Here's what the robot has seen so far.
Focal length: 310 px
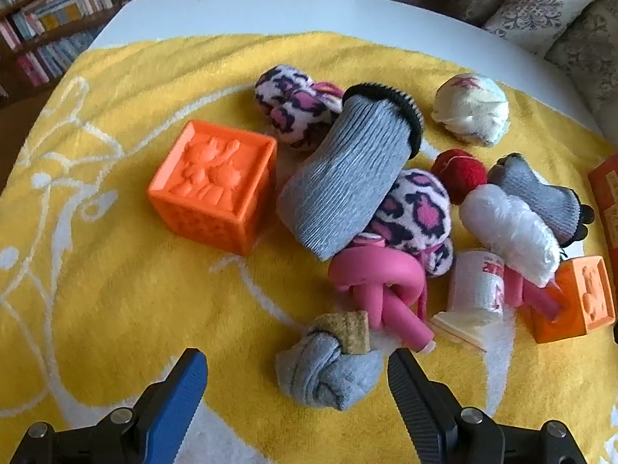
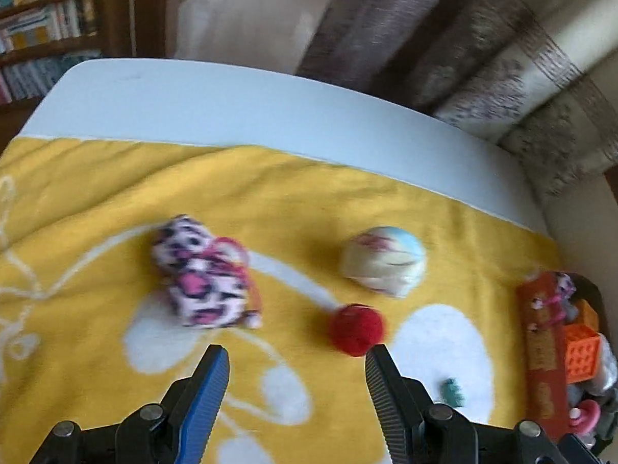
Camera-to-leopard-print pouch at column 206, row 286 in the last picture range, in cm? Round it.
About 19cm
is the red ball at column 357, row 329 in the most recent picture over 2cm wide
Yep
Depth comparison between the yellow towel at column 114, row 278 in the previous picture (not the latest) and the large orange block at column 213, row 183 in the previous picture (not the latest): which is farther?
The yellow towel
